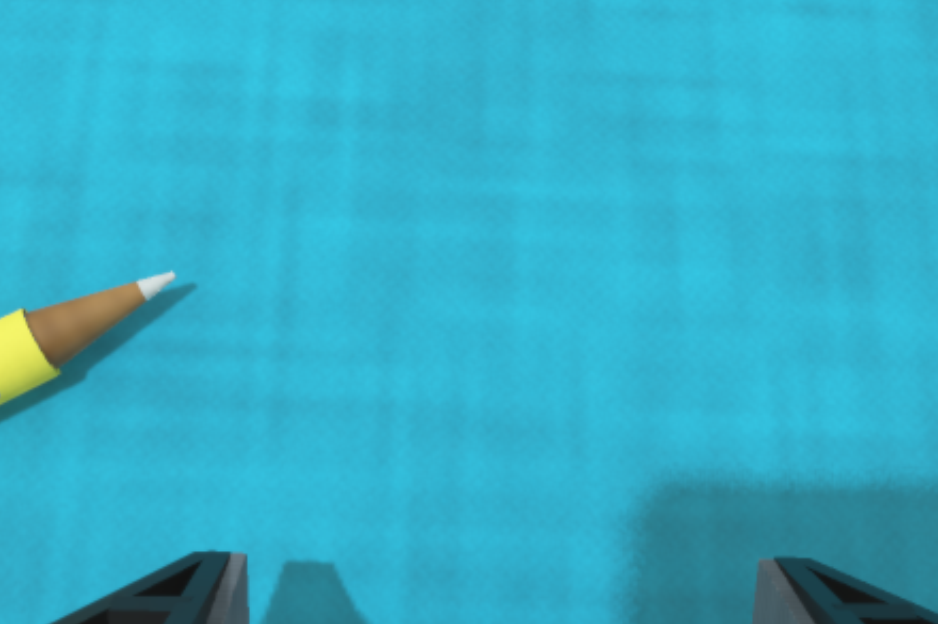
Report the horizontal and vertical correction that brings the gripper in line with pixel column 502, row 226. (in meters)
0.003 m to the right, 0.036 m up
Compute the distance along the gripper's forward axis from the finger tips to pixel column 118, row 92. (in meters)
0.058 m
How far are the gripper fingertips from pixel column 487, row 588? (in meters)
0.022 m
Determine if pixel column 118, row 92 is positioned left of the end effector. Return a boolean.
true
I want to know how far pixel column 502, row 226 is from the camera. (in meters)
0.165 m
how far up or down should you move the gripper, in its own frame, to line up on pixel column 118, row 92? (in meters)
0.056 m up
